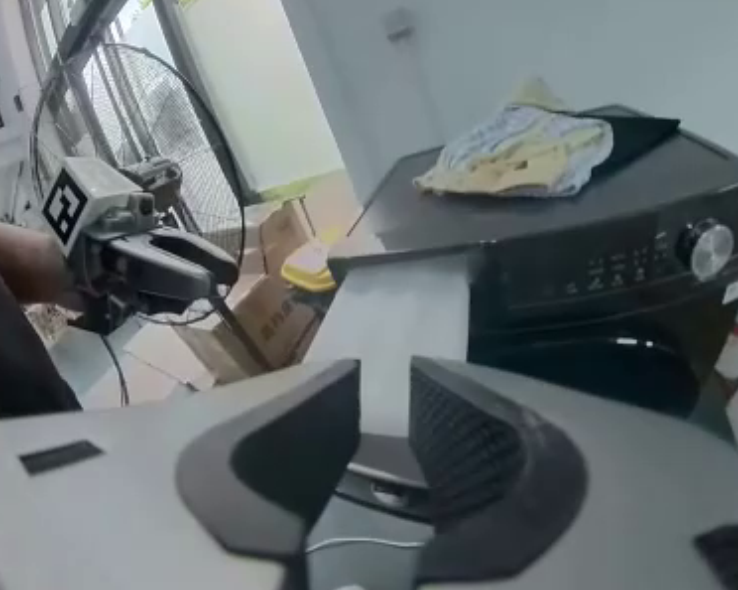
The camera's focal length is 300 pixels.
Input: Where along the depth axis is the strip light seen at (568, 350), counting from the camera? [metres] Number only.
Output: not in this picture
